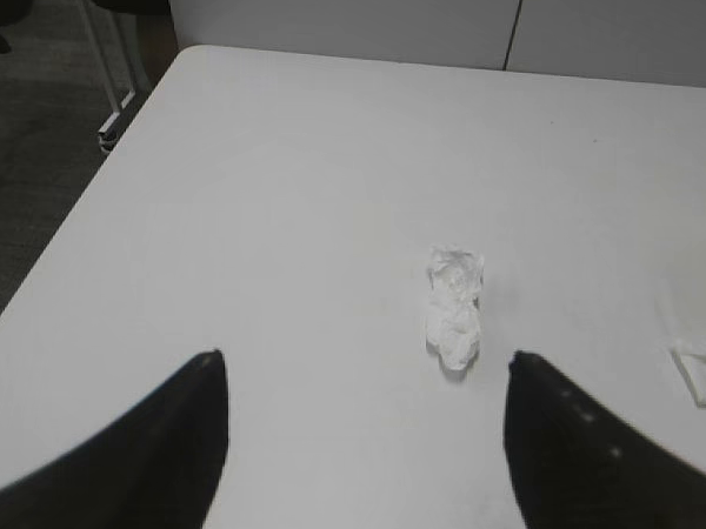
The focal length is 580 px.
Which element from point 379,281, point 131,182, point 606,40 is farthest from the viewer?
point 606,40

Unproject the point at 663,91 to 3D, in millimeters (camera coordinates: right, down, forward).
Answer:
(360, -202, 667)

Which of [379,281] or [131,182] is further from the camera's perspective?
[131,182]

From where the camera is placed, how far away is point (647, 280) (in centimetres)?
47.3

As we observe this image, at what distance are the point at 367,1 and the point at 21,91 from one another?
1.552 m

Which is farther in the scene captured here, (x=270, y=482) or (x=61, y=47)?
(x=61, y=47)

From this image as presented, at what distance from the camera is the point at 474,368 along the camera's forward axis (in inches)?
16.24

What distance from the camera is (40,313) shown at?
43.3 cm

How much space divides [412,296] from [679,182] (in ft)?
1.003

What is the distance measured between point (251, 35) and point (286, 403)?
478 mm

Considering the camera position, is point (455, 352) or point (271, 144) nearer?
point (455, 352)

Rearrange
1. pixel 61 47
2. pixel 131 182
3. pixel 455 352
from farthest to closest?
1. pixel 61 47
2. pixel 131 182
3. pixel 455 352

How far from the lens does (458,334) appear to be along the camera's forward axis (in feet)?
1.350

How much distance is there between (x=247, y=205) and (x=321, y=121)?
14.6 cm

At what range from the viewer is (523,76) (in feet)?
2.227

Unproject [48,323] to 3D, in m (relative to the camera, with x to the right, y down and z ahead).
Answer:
(-0.221, 0.043, 0.426)

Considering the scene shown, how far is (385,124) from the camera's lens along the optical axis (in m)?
0.608

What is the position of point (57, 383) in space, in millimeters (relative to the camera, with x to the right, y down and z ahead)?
(-198, 80, 395)

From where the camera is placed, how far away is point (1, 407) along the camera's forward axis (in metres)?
0.382

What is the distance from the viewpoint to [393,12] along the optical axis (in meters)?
0.646

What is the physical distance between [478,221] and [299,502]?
0.925 feet

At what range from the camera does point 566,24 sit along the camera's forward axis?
2.081 feet

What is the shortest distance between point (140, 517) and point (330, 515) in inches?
11.34
